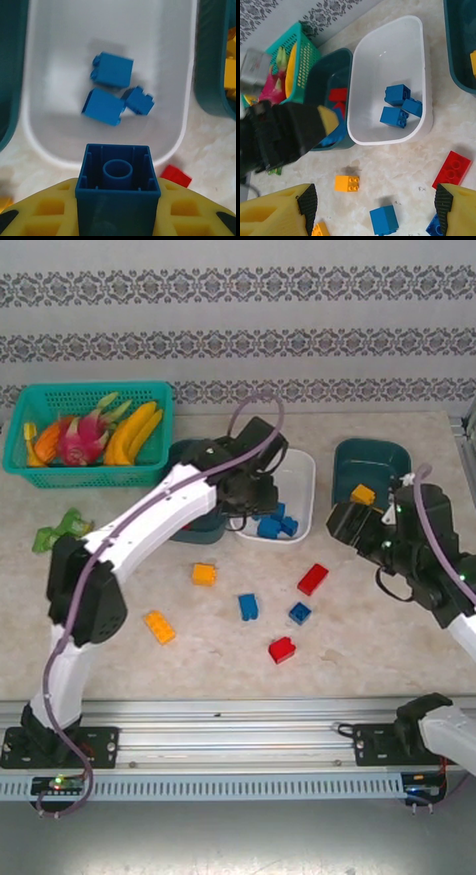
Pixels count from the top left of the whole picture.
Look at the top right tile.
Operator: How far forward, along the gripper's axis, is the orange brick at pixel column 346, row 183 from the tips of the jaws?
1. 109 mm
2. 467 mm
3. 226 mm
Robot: 3
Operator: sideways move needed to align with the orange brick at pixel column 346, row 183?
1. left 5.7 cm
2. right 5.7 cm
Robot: 1
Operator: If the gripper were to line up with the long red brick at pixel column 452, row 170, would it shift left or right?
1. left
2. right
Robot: 2
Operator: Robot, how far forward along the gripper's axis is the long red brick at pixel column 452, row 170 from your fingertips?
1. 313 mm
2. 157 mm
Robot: 2
